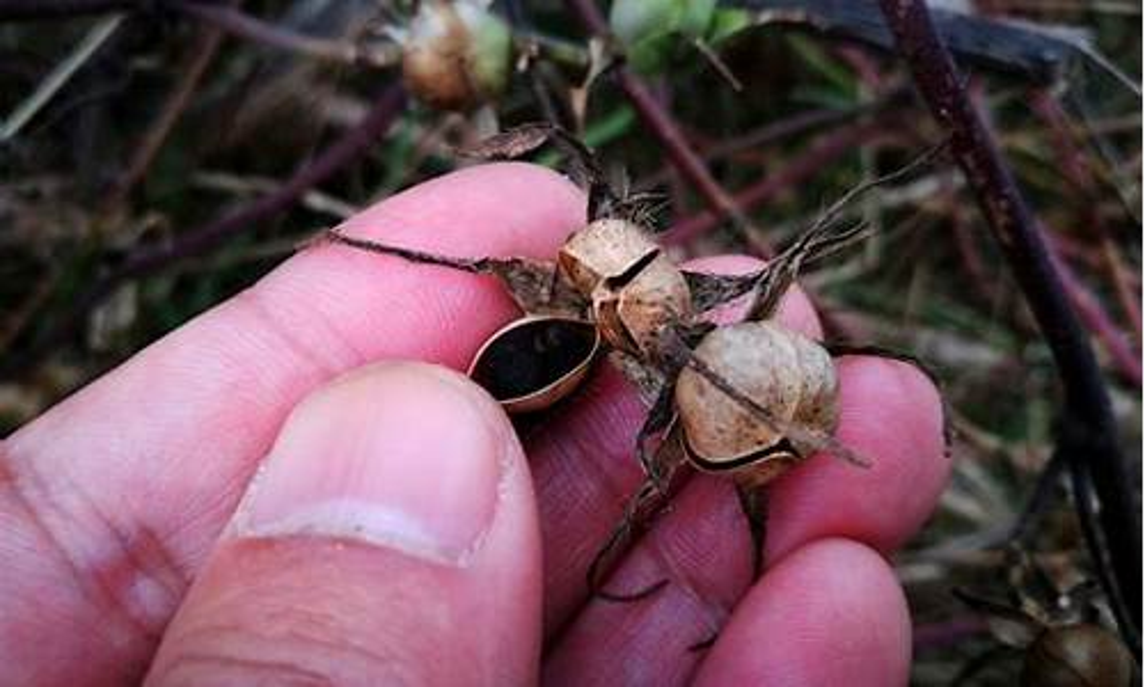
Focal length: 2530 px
Q: distance between the brown seed capsule at 763,383 and the seed pod cluster at 658,344? (Unit: centimetres)
Answer: 0.8 centimetres
For my lab report, what is the width of the seed pod cluster?
Options: 1.0 centimetres | 0.5 centimetres | 1.9 centimetres | 3.7 centimetres
Answer: 3.7 centimetres
I need the width of the brown seed capsule at 763,383. (Unit: centimetres)
Answer: 1.1 centimetres
